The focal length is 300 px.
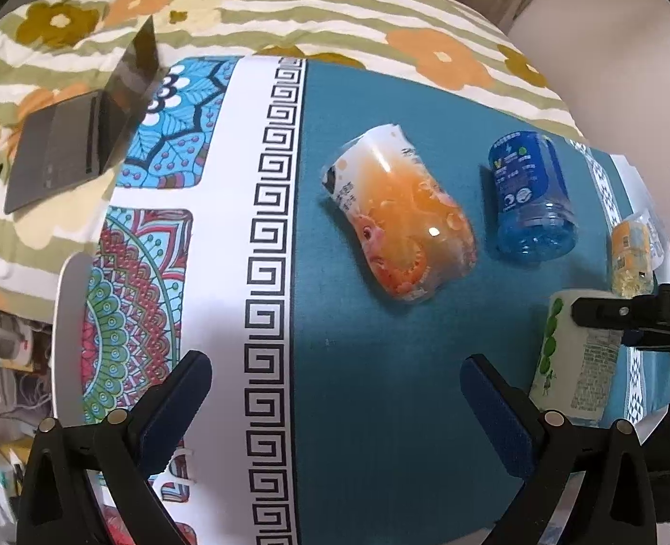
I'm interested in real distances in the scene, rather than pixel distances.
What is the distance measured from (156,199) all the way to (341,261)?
0.418ft

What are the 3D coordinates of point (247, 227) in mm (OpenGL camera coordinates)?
(-52, 27, -171)

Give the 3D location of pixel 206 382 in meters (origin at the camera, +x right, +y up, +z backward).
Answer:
(-0.049, -0.042, -0.099)

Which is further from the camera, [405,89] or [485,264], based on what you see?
[405,89]

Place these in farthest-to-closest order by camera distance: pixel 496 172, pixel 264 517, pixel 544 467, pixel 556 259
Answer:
pixel 556 259 > pixel 496 172 > pixel 264 517 > pixel 544 467

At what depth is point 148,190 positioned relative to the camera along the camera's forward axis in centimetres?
16.3

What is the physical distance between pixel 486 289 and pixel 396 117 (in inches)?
6.11

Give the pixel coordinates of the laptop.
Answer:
[76,138]

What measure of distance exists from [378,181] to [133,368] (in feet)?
0.552

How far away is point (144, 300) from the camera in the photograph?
147 mm

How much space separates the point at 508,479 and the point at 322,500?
0.145m

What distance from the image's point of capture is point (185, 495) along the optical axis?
0.395 feet

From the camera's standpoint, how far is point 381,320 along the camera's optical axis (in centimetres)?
17.2

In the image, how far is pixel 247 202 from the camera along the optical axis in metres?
0.175

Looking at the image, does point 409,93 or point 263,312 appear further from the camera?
point 409,93

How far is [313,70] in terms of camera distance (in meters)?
0.218

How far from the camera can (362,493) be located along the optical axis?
142 mm

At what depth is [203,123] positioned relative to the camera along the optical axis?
0.183m
